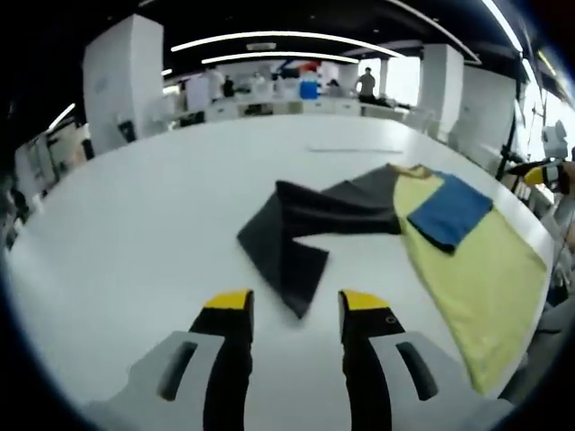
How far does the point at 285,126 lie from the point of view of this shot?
Its depth is about 68.6 cm.
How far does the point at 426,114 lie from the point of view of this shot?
Its depth is about 189.1 cm.
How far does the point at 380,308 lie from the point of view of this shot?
Its depth is about 8.0 cm.
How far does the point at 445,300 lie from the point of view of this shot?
Its depth is about 13.4 cm.
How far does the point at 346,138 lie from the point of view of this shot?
Its depth is about 55.6 cm.
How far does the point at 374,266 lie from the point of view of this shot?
Its depth is about 18.1 cm.
